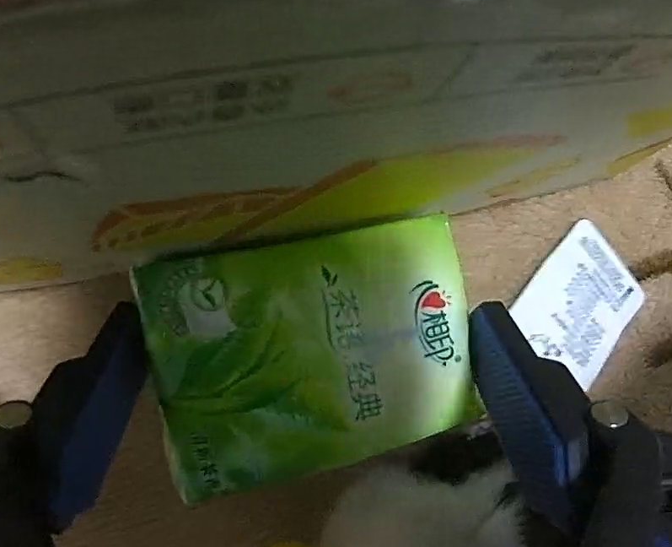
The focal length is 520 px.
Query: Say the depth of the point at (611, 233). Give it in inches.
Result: 6.4 in
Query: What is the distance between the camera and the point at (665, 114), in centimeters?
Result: 9.1 cm
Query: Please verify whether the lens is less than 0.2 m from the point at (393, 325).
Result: Yes
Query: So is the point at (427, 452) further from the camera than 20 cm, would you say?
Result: No
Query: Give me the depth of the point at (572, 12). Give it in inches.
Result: 1.5 in
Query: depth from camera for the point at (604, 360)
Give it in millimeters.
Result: 156 mm
